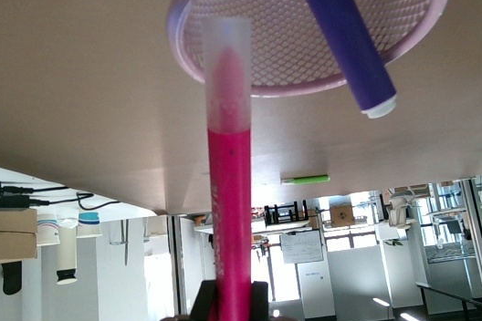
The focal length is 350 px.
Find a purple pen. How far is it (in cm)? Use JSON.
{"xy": [340, 30], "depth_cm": 12.5}
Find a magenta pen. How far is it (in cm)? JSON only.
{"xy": [227, 201], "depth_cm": 12.1}
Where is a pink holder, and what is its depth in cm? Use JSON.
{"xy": [312, 89], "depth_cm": 16.0}
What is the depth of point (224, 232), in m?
0.127
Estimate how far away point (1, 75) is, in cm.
29.2
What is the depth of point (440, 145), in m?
0.743
